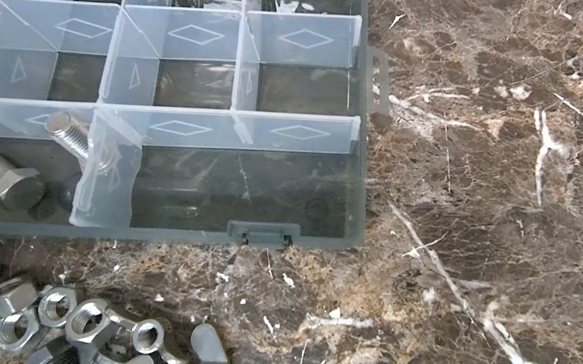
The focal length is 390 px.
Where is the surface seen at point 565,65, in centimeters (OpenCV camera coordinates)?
(21.5, -8.6, 27.4)

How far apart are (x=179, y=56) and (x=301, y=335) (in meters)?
0.202

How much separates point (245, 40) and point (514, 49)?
206 millimetres

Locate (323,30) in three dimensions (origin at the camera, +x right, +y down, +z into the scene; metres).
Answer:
(0.023, -0.092, 0.251)

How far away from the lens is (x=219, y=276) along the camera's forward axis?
0.260 meters

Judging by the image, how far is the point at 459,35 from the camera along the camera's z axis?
0.950 feet

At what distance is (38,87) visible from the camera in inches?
11.66

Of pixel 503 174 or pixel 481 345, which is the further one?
pixel 503 174

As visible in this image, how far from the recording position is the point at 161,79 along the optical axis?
0.299 metres

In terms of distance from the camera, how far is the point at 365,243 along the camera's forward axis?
0.255 meters

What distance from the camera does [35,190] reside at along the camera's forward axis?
0.276 m

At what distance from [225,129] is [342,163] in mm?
80

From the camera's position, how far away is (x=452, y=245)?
0.249 meters

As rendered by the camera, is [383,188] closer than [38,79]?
Yes

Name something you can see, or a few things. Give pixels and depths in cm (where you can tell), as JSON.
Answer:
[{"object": "divider", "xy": [106, 178], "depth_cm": 24.4}, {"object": "nuts", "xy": [52, 309], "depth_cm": 26.1}, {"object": "organizer box", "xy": [184, 232]}]

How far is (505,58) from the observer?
28.0 centimetres

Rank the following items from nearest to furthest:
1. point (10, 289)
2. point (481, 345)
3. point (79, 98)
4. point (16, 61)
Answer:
point (481, 345), point (10, 289), point (16, 61), point (79, 98)

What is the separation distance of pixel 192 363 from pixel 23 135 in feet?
0.596
